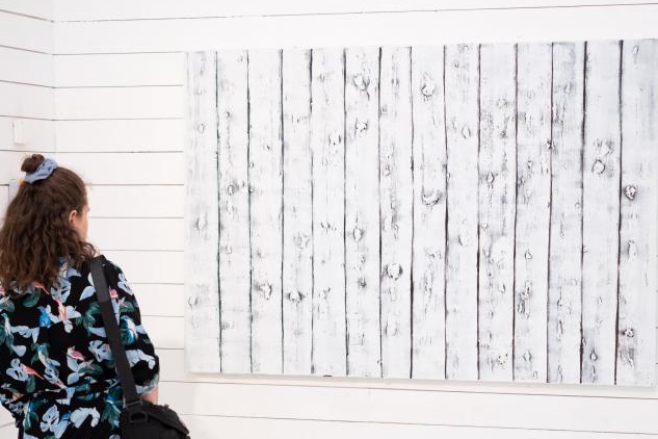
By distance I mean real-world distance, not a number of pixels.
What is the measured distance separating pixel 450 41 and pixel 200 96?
2.57 ft

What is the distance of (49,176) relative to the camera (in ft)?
7.57

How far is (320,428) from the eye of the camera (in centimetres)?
296

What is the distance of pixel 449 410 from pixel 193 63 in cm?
131

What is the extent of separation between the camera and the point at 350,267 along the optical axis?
2.91 m

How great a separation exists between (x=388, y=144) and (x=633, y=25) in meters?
0.78

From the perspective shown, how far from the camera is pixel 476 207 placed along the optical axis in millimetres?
2822

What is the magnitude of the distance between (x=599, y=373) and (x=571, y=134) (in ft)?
2.28

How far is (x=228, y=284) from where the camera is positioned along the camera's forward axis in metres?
3.00

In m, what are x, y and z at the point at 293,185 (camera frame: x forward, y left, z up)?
(2.95, 0.11, 0.10)

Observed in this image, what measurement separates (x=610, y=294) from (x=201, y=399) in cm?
130

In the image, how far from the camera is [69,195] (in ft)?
7.56

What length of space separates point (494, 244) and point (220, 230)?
2.76 feet

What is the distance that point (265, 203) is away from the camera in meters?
2.97

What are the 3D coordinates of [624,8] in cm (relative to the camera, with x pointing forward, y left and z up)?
(275, -84, 60)

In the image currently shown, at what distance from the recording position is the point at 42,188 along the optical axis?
2295mm

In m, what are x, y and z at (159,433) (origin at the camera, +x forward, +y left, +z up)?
(2.25, 0.39, -0.50)

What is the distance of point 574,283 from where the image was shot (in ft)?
9.05
